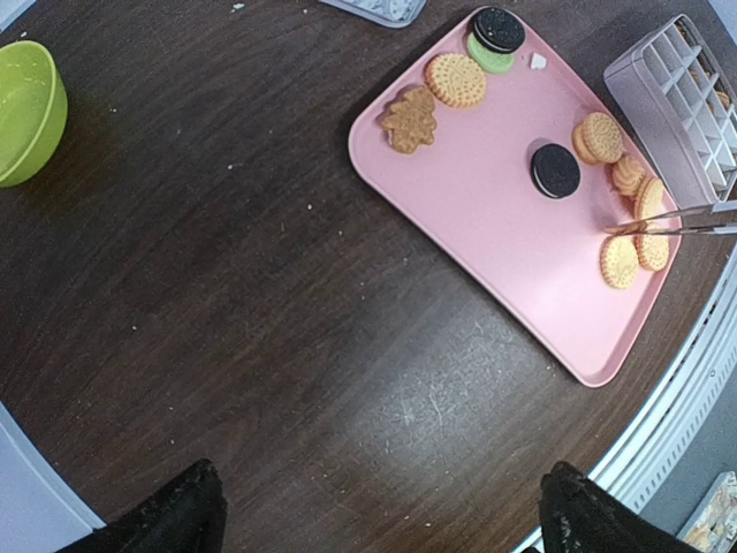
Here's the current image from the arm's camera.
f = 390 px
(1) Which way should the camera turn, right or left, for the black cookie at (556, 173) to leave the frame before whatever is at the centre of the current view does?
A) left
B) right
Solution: A
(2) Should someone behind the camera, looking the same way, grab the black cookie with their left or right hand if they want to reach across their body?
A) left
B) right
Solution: A
